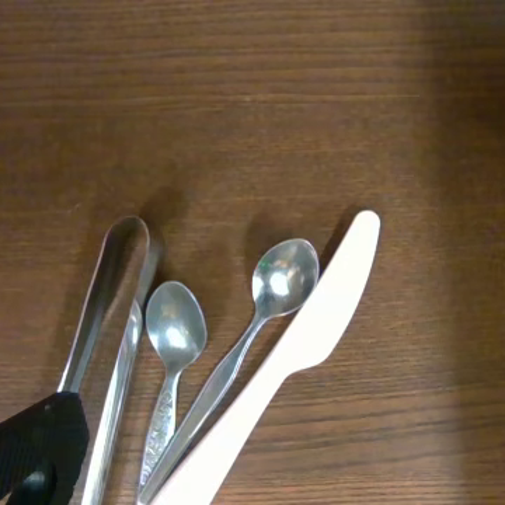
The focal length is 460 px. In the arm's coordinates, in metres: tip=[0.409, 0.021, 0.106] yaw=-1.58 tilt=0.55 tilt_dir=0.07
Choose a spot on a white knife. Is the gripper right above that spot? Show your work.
White knife: pixel (307, 342)
Going straight down, the gripper lands at: (312, 351)
Error right in the picture ≈ -0.002 m
Error up in the picture ≈ 0.004 m
Picture right, in the arm's axes = (cos(yaw), sin(yaw)) = (cos(-1.58), sin(-1.58)) = (-0.009, -1.000)
Picture up, in the arm's axes = (-sin(yaw), cos(yaw)) = (1.000, -0.009)
Move = error right × picture right + error up × picture up = -0.002 × (-0.009, -1.000) + 0.004 × (1.000, -0.009) = (0.004, 0.002) m
New position = tip + move = (0.409, 0.021) + (0.004, 0.002) = (0.413, 0.023) m
Length of the move = √(0.004² + 0.002²) = 0.004 m
Lined up (within 0.02 m)? 0.004 < 0.02, so yes
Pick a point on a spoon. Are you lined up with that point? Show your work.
Spoon: pixel (173, 320)
Going straight down, the gripper lands at: (312, 351)
Error right in the picture ≈ -0.059 m
Error up in the picture ≈ 0.014 m
Picture right, in the arm's axes = (cos(yaw), sin(yaw)) = (cos(-1.58), sin(-1.58)) = (-0.009, -1.000)
Picture up, in the arm's axes = (-sin(yaw), cos(yaw)) = (1.000, -0.009)
Move = error right × picture right + error up × picture up = -0.059 × (-0.009, -1.000) + 0.014 × (1.000, -0.009) = (0.015, 0.059) m
New position = tip + move = (0.409, 0.021) + (0.015, 0.059) = (0.424, 0.080) m
Length of the move = √(0.015² + 0.059²) = 0.061 m
Lined up (within 0.02 m)? 0.061 ≥ 0.02, so no
